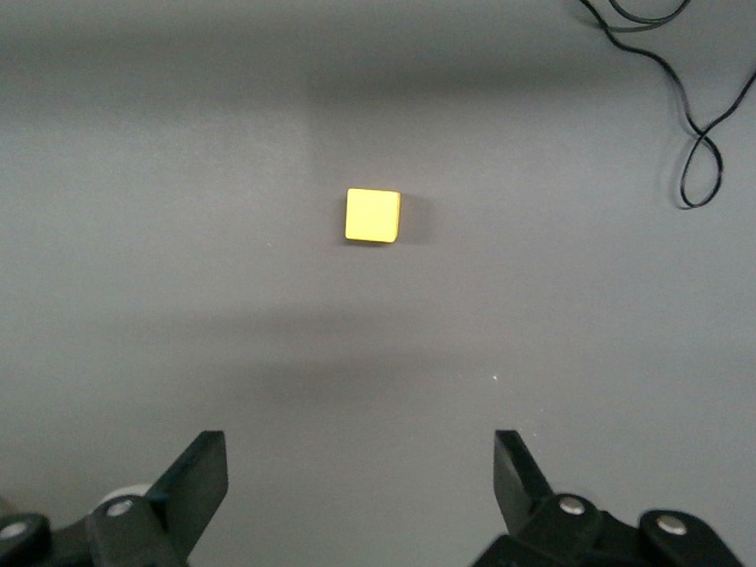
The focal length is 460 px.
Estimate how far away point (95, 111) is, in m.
0.512
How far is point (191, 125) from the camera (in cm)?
50.5
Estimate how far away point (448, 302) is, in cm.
51.7
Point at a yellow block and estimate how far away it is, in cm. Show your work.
Location: (371, 207)
Endpoints: (346, 213), (399, 217)
Size in the image = sqrt((399 - 346)^2 + (217 - 213)^2) = 53 px
Actual size: about 5.3 cm
Distance from the camera = focal length * actual size / size in the image = 460 * 5.3 / 53 = 46.0 cm
